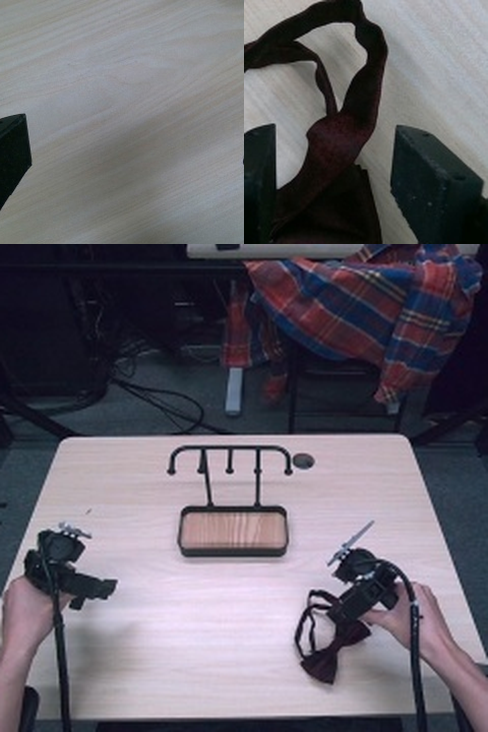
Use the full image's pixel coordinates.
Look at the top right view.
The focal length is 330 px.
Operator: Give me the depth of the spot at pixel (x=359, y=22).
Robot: 136 millimeters
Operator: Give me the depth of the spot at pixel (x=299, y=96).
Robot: 138 millimeters
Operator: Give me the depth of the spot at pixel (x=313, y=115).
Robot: 138 millimeters
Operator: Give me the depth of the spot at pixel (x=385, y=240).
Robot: 138 millimeters
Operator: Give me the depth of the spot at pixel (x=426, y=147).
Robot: 87 millimeters
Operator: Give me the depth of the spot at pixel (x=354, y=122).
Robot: 123 millimeters
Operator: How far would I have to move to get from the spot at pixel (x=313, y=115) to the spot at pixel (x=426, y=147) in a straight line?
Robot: 63 millimeters
